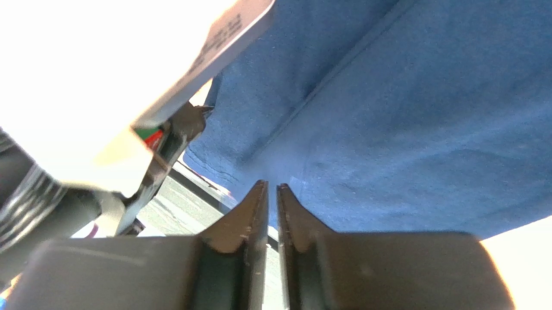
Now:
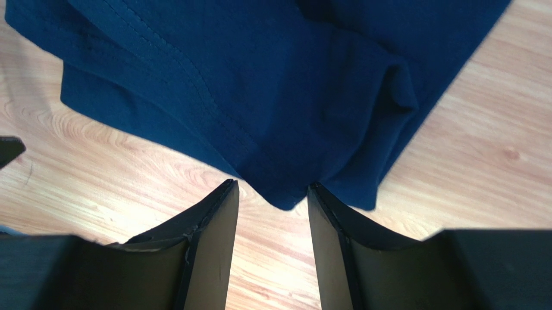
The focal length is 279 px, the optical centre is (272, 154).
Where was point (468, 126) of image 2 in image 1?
out of view
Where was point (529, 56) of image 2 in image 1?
out of view
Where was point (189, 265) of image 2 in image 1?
on the gripper
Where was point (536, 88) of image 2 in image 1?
out of view
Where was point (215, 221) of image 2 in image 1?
on the gripper
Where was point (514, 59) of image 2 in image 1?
out of view
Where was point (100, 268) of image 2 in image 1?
on the gripper
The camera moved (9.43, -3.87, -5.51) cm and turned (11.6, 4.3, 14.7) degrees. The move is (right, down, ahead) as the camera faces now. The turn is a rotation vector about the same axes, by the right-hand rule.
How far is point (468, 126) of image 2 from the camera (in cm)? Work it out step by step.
Same point in image 1: out of view, so can't triangulate
Depth by eye ~ 14.8 cm
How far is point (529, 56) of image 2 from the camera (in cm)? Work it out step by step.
Same point in image 1: out of view, so can't triangulate
Depth by eye ~ 12.7 cm
